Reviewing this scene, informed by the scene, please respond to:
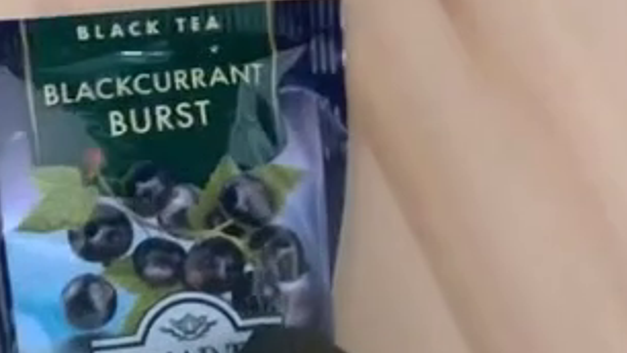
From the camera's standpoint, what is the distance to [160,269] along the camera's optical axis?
0.302 feet

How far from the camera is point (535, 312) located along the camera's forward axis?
0.334 ft

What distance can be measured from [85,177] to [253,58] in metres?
0.03

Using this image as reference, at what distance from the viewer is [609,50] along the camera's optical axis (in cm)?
10.7

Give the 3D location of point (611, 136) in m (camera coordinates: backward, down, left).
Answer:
(-0.106, -0.006, -0.044)

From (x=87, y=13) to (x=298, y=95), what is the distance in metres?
0.03

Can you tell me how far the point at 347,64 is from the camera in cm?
9.9

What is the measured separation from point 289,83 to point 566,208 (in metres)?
0.04

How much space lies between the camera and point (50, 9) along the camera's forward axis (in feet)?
0.32

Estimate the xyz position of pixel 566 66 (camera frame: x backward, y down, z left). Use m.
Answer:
(-0.106, -0.016, -0.037)

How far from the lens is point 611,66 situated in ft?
0.35

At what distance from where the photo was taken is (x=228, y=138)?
95 millimetres

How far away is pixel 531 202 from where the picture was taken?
4.05 inches

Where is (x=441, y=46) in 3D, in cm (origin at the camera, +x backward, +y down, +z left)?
(-10.3, -1.9, -1.8)

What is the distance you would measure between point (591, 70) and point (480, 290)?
0.120 feet

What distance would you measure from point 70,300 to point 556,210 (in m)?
0.07

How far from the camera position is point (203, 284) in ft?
0.30
